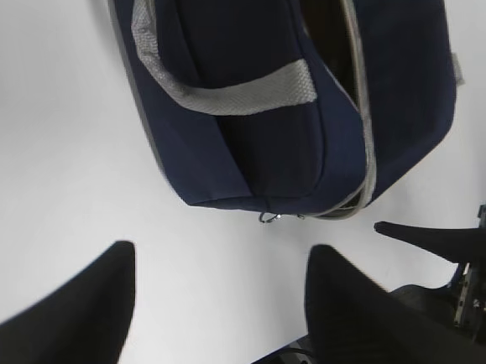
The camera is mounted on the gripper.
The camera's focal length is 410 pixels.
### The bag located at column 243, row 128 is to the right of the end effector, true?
Yes.

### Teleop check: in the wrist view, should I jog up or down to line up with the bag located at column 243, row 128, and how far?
15 millimeters up.

